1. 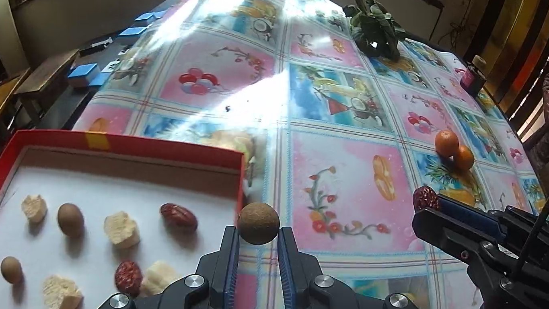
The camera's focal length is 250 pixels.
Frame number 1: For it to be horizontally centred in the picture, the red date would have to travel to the right.
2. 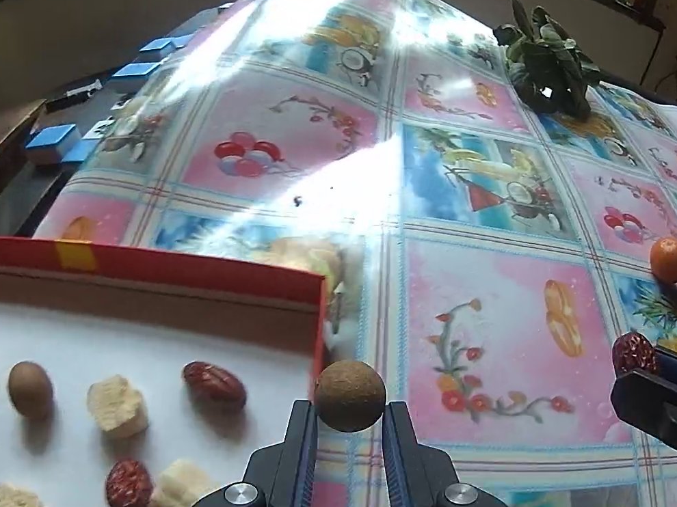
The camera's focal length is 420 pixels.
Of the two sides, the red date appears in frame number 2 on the left.
